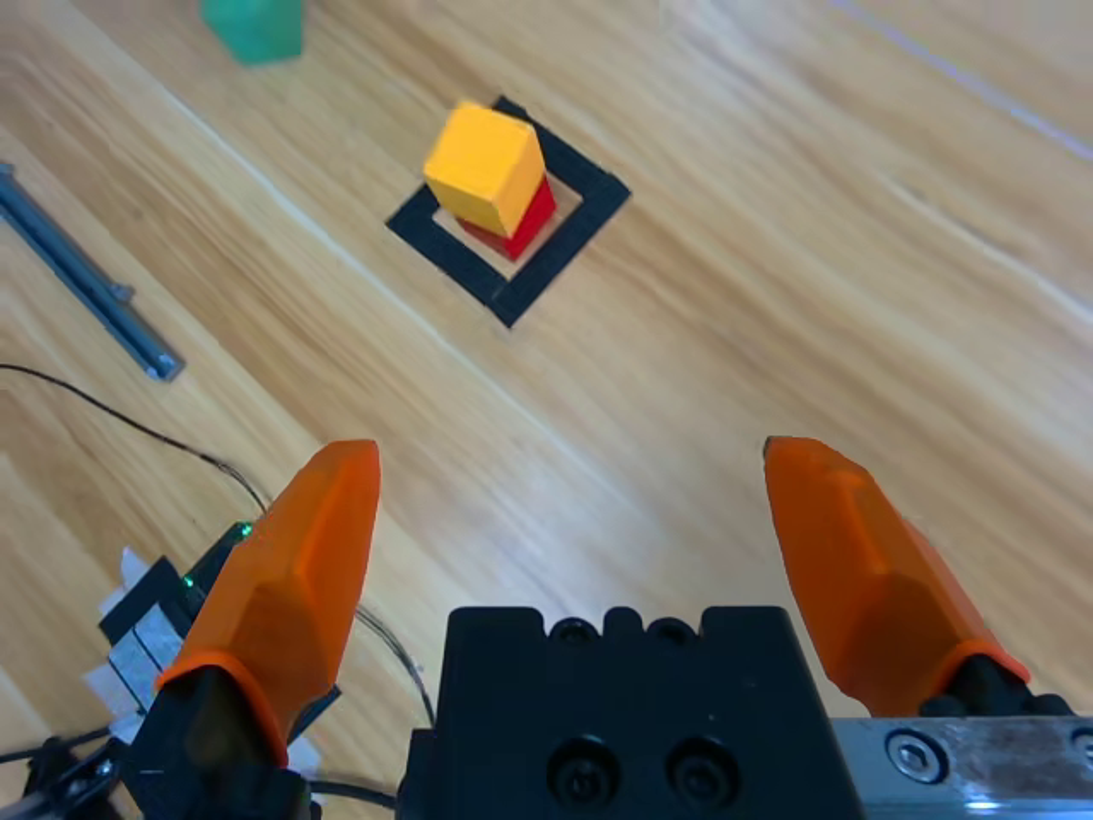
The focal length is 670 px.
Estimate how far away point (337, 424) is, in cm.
37.7
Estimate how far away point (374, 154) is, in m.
0.400
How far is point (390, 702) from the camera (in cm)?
34.8
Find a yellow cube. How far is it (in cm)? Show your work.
Location: (484, 166)
Endpoints: (437, 141), (535, 192)
Apparent size = √((535 - 437)² + (192 - 141)²) = 110 px
Real size ≈ 5.3 cm
Depth = focal length · real size / apparent size = 670 · 5.3 / 110 = 32.3 cm
